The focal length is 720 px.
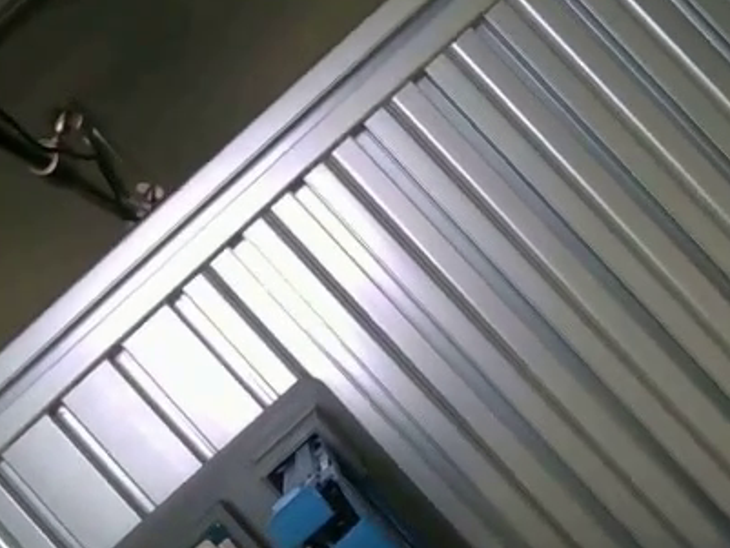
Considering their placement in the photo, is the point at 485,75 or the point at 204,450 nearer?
the point at 204,450

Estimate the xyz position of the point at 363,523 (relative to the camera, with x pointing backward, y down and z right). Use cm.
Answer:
(-17.9, 6.3, 0.0)

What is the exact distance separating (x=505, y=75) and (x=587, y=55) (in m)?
0.042

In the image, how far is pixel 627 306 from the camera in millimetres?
354

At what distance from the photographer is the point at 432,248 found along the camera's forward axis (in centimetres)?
35.0

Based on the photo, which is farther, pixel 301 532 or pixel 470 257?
pixel 470 257

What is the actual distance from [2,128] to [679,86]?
37.3cm

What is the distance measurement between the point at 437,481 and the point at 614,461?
0.277ft

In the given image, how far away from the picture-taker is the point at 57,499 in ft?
1.067

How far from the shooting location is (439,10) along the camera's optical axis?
36.4 centimetres

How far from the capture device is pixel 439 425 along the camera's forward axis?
340 millimetres

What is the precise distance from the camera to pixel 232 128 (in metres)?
1.167

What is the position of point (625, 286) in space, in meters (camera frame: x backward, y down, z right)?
(-0.353, 0.007, 0.124)

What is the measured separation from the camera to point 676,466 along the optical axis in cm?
34.6

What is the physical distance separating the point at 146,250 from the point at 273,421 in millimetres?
102

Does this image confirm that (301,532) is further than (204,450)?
No

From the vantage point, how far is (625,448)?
34.5 cm
